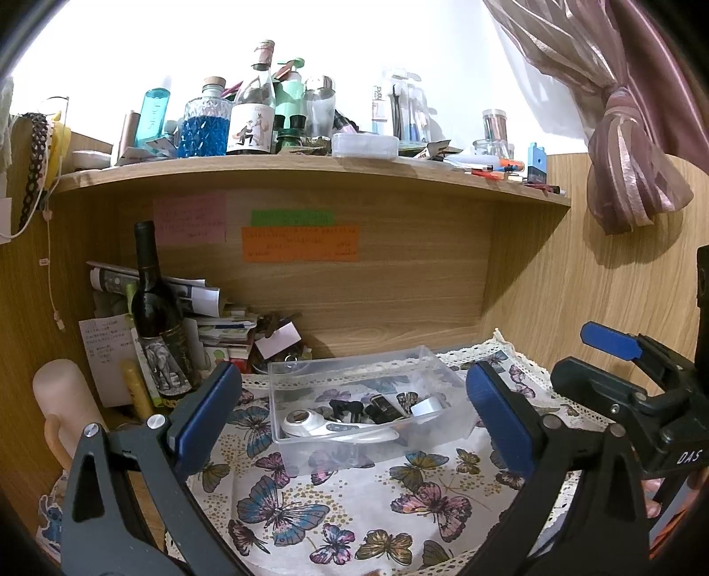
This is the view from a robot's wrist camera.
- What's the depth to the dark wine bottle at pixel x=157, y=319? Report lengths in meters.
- 0.26 m
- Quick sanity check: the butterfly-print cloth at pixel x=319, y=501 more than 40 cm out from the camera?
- no
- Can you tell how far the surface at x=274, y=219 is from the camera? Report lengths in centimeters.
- 44 cm
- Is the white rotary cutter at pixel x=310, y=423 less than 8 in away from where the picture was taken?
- no
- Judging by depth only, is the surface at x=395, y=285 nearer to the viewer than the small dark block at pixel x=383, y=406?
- no
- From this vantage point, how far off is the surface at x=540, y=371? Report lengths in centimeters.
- 41 cm
